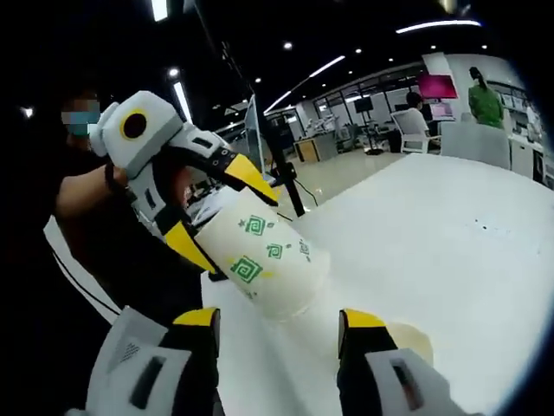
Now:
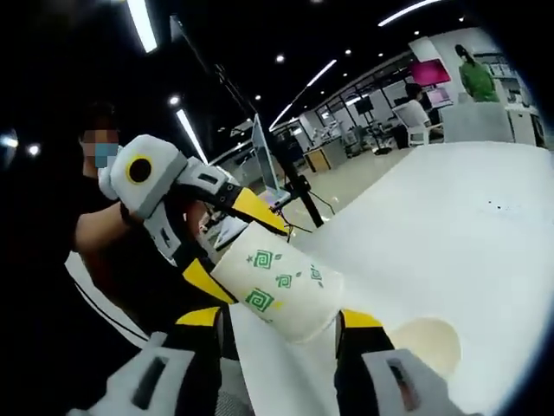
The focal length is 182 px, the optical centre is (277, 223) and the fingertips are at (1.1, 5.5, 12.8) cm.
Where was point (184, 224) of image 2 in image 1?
[170, 189]
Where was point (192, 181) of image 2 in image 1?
[186, 144]
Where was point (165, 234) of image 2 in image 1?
[150, 195]
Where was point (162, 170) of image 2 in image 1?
[156, 128]
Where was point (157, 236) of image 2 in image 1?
[140, 196]
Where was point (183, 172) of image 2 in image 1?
[178, 135]
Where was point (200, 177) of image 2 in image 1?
[194, 140]
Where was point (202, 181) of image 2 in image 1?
[196, 145]
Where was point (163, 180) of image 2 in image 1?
[155, 139]
